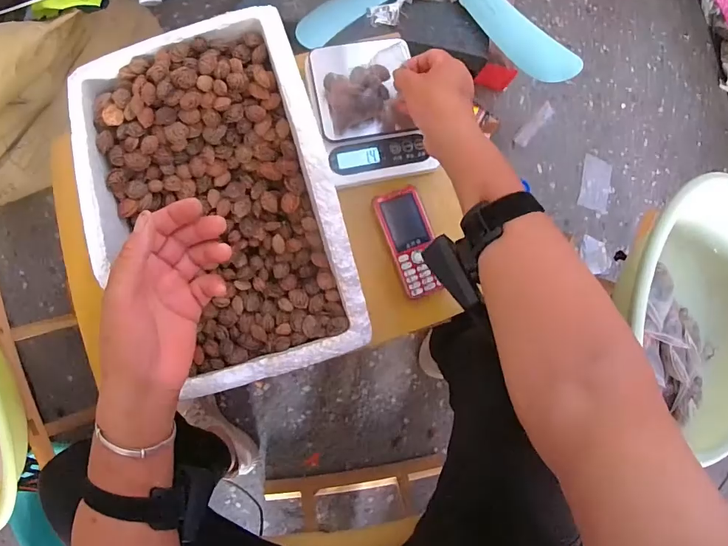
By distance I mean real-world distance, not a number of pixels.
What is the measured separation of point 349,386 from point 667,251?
593 mm

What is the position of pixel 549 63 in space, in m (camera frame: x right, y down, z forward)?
(0.334, -0.363, 0.692)

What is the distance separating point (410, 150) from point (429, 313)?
0.19 m

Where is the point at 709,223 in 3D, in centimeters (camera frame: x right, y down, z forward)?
(51.9, -5.4, 53.0)

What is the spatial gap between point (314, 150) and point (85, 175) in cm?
20.6

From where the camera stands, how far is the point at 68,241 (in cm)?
46.4

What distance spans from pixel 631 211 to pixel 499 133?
1.212 feet

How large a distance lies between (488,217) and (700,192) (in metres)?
0.44

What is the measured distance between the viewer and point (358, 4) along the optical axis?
28.48 inches

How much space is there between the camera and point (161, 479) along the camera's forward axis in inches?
11.48

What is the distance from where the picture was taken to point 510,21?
70.3 cm

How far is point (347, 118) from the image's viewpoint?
473 millimetres

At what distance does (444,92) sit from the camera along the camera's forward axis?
374mm

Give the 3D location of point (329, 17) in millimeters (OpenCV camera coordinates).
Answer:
(-63, -459, 724)

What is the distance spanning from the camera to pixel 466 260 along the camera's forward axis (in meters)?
0.37

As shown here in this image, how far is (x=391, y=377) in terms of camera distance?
2.696 feet

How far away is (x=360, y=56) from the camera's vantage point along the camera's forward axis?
46.0 centimetres

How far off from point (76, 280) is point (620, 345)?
1.813 feet
